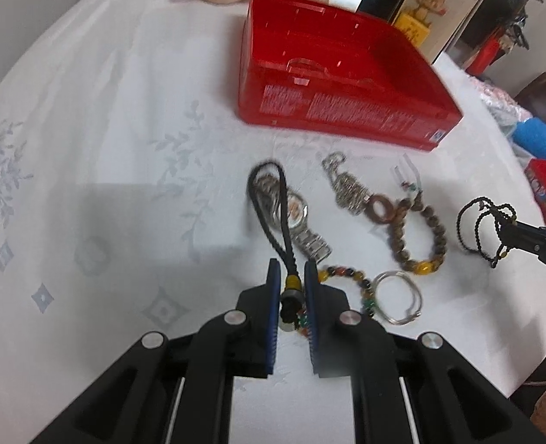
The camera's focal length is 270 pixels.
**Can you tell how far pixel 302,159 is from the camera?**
234 millimetres from the camera.

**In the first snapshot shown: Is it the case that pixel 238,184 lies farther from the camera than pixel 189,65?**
no

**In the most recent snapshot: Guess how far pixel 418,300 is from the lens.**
Approximately 199 millimetres.

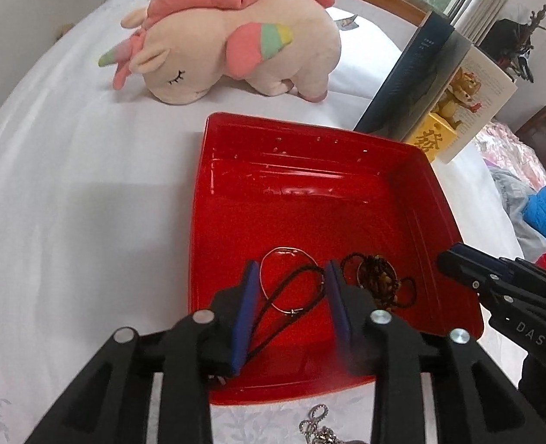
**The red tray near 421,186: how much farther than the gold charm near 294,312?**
Approximately 55 millimetres.

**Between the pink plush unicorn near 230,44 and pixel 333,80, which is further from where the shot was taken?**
Pixel 333,80.

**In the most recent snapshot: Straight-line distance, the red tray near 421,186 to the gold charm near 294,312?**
Estimated: 202 millimetres.

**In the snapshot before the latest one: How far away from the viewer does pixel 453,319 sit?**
Around 197 millimetres.

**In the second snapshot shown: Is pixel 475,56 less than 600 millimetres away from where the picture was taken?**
yes

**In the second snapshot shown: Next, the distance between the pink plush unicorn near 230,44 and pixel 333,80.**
That's roughly 261 millimetres.

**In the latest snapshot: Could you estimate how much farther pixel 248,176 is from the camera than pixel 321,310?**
52 millimetres.

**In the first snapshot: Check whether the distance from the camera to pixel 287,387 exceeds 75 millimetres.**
yes

